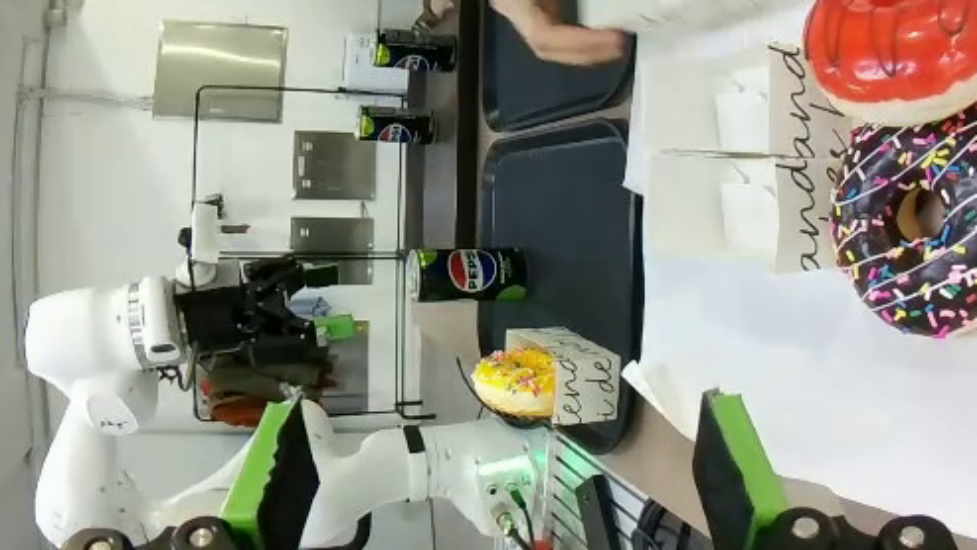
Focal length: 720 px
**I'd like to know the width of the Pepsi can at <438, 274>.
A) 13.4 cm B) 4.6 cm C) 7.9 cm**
B) 4.6 cm

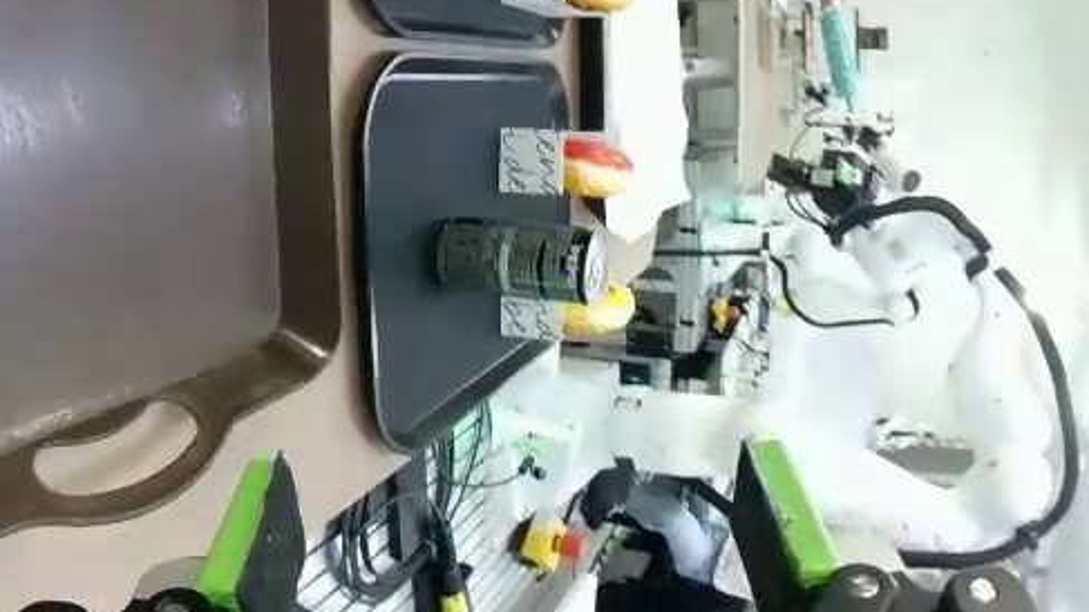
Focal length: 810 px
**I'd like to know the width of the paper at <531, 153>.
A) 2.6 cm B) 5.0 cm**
B) 5.0 cm

